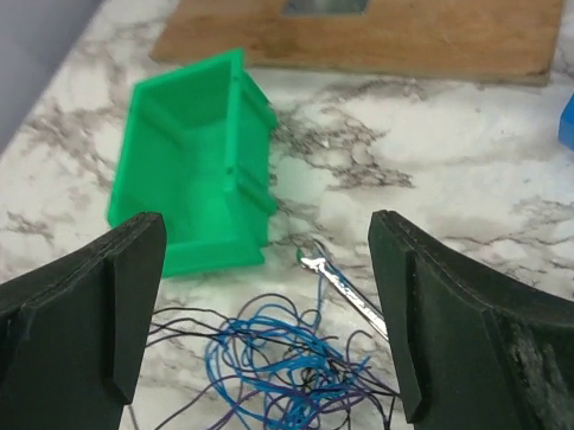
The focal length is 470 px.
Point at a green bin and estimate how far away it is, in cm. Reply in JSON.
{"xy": [202, 122], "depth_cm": 48.6}
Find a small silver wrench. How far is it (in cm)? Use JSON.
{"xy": [318, 262], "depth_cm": 36.7}
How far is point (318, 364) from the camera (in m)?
0.293
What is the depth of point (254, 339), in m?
0.345
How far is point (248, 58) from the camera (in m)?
0.498
